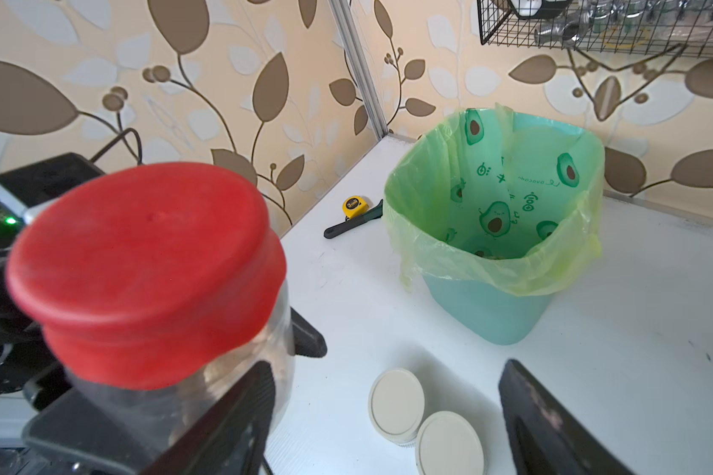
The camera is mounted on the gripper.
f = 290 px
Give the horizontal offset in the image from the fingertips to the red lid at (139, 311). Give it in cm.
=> About 6.0 cm to the left, I think.
